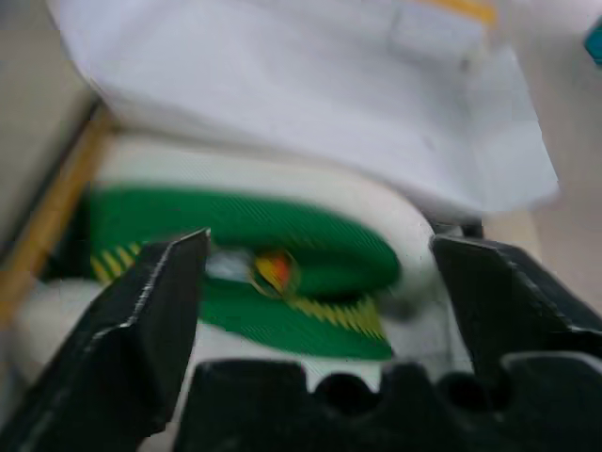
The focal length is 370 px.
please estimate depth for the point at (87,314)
approximately 2.4 inches
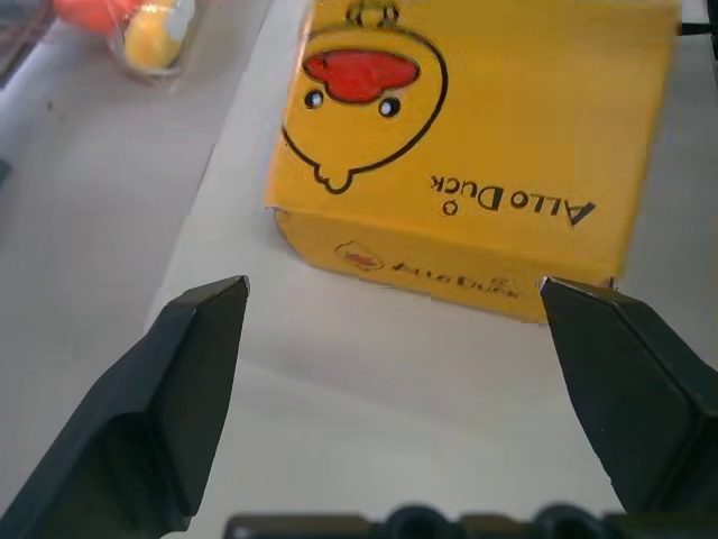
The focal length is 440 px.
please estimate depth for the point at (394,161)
approximately 7.3 inches
